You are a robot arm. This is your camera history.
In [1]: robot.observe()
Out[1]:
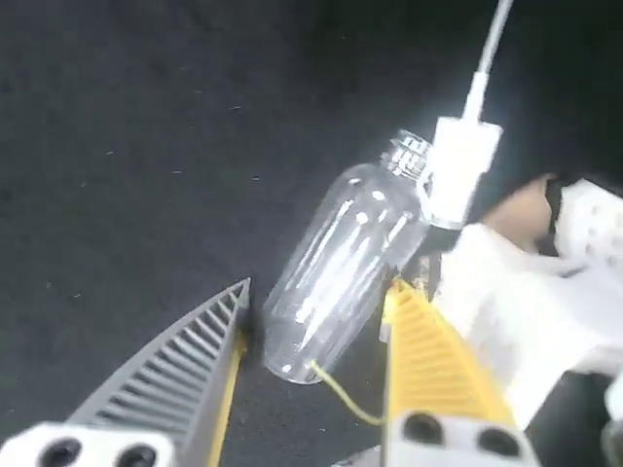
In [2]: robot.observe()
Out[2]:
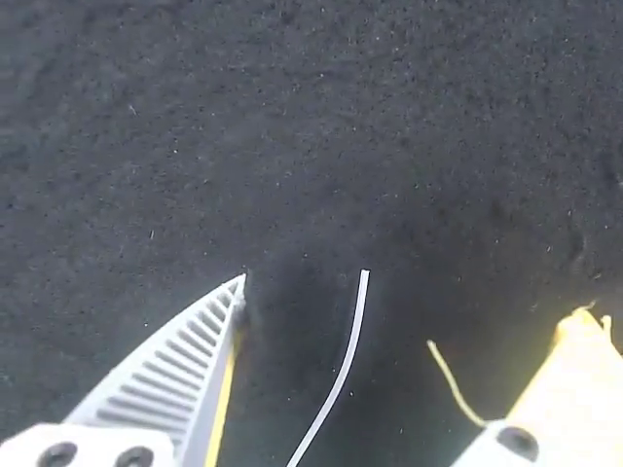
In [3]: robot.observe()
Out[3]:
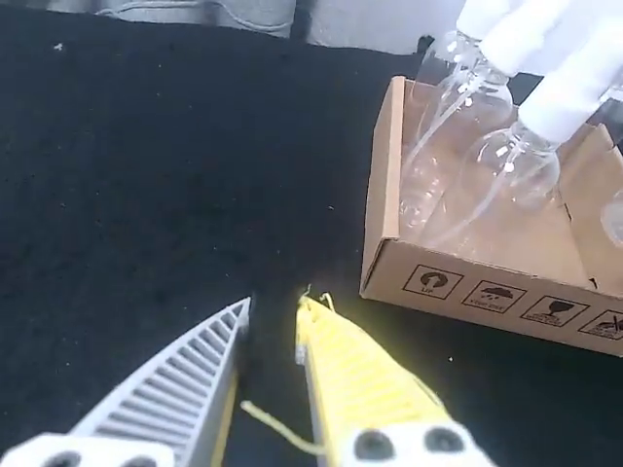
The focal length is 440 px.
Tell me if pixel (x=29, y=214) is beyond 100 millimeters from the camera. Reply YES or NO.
YES
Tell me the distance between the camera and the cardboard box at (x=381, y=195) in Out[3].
240 millimeters
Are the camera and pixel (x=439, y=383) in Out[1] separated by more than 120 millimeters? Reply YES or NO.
NO
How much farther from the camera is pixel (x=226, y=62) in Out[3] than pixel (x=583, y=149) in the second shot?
183 millimeters
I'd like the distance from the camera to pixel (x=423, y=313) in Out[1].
114 millimeters
